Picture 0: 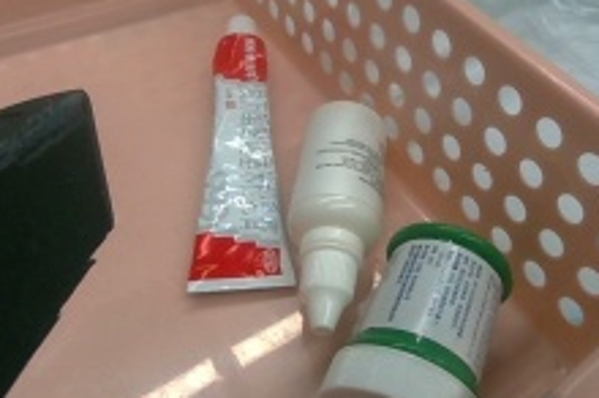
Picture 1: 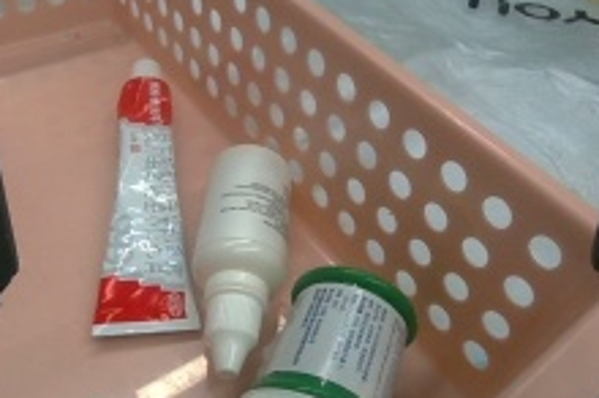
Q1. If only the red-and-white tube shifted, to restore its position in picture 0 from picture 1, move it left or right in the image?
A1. Right

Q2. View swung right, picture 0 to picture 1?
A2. Yes

